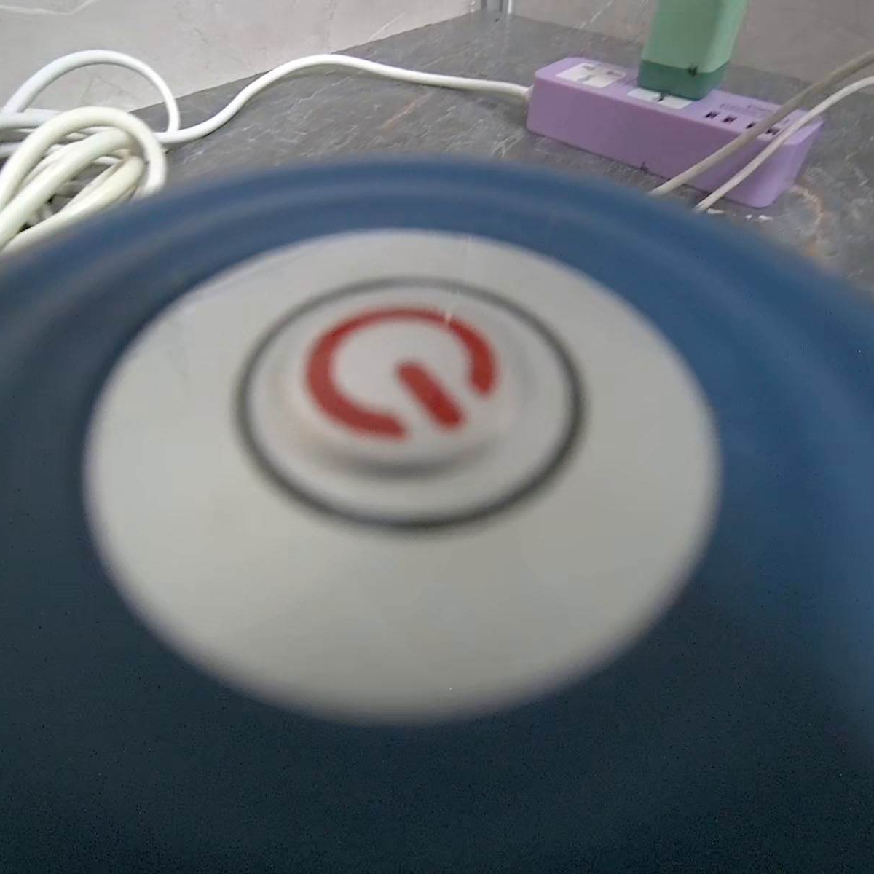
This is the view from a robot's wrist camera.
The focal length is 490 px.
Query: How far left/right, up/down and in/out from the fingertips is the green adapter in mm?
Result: 157 millimetres right, 142 millimetres up, 260 millimetres forward
